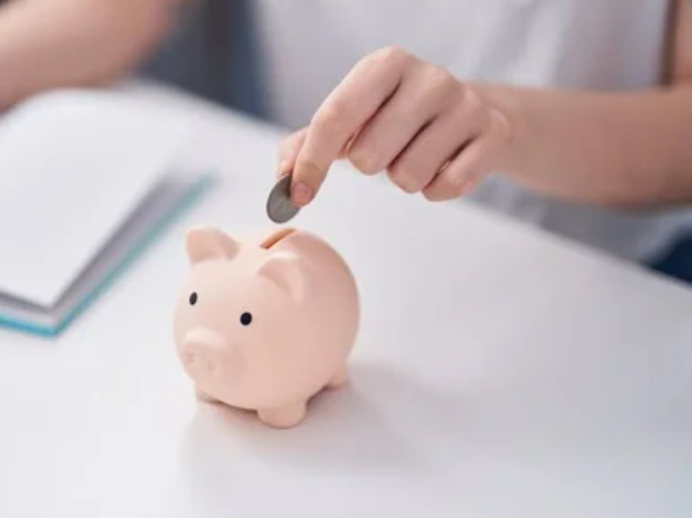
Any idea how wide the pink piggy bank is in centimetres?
8.0 centimeters
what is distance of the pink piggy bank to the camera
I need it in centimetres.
71.5 centimeters
